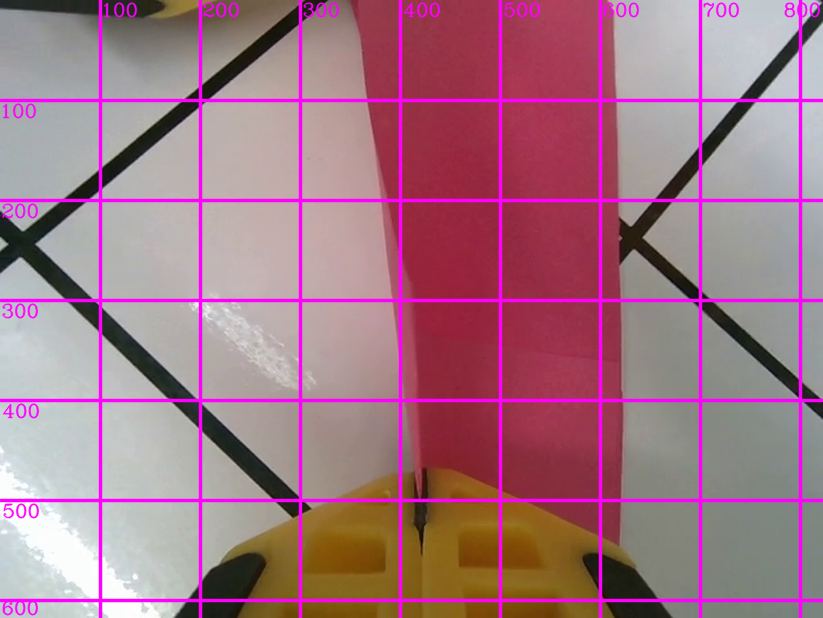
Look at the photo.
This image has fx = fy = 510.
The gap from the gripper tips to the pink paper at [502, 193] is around 72 mm.
